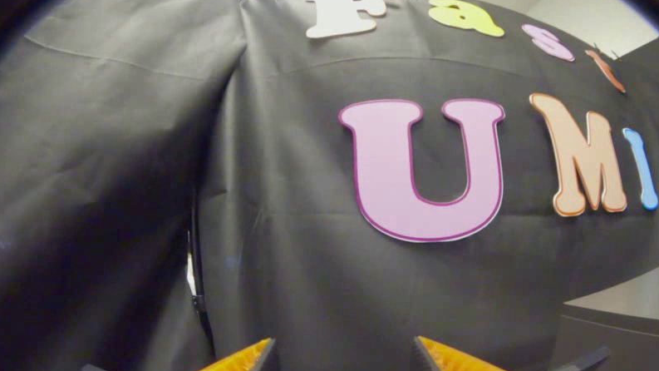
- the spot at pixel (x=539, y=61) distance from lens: 16.1 inches
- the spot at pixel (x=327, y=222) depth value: 14.0 inches
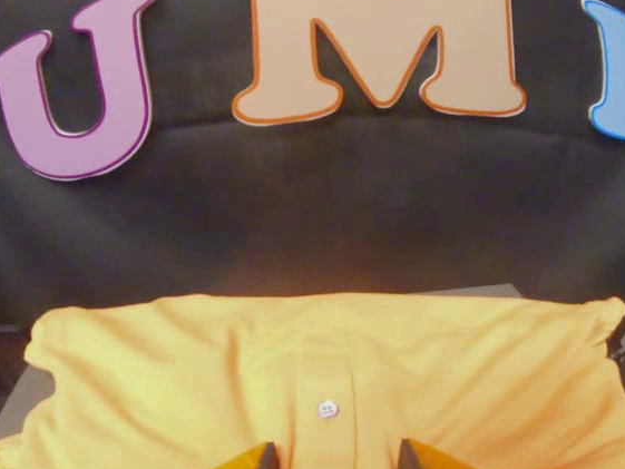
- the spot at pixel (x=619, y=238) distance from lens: 19.0 inches
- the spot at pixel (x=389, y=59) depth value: 14.7 inches
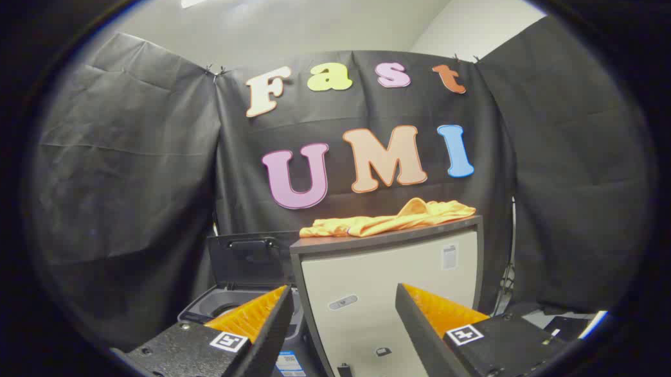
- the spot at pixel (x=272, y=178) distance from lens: 35.3 inches
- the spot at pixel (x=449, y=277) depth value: 12.7 inches
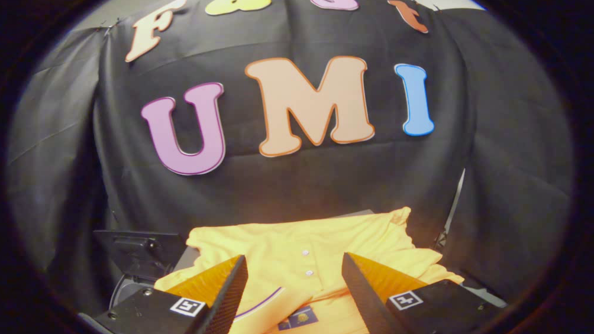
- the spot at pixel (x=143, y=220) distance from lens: 22.5 inches
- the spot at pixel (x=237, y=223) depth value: 24.3 inches
